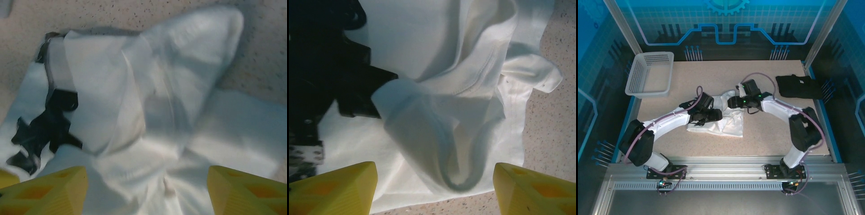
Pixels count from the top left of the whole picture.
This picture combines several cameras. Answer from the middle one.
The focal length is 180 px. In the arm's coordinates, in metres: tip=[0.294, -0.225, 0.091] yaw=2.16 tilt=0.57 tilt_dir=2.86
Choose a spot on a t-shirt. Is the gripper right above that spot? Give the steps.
T-shirt: at (437, 134)
Spot straight below the gripper: (421, 158)
Offset right in the image: about 0.011 m
Offset up in the image: about 0.014 m
Image right, in the arm's axes = (cos(yaw), sin(yaw)) = (cos(2.16), sin(2.16)) = (-0.556, 0.831)
Image up, in the arm's axes = (-sin(yaw), cos(yaw)) = (-0.831, -0.556)
Move = offset right * image right + offset up * image up = 0.011 * (-0.556, 0.831) + 0.014 * (-0.831, -0.556) = (-0.018, 0.001) m
New position = tip + move = (0.294, -0.225) + (-0.018, 0.001) = (0.276, -0.224) m
Distance to move = sqrt((-0.018)^2 + 0.001^2) = 0.018 m
Lined up (within 0.02 m)? 0.018 < 0.02, so yes
